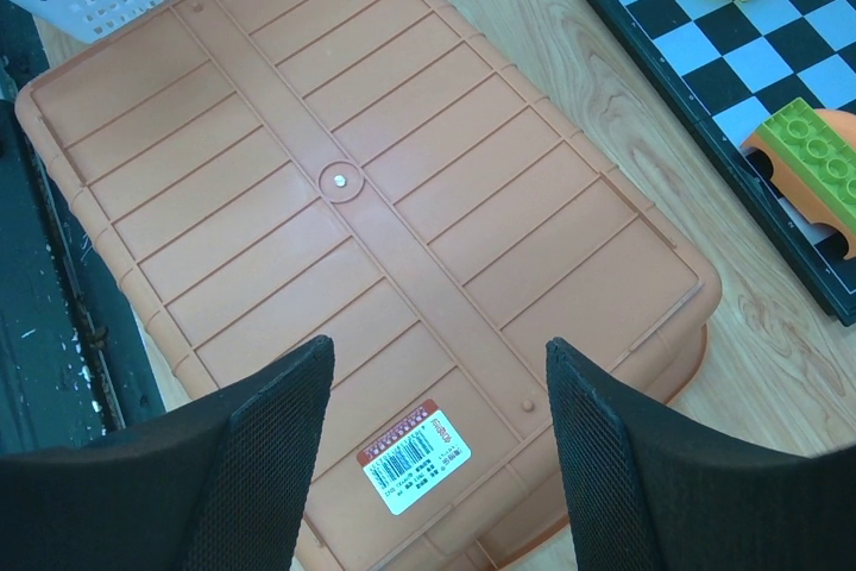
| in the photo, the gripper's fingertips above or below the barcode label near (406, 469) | above |
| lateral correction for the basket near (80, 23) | left |
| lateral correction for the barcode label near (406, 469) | left |
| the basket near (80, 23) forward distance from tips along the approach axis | 280 mm |
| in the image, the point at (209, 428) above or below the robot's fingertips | below |
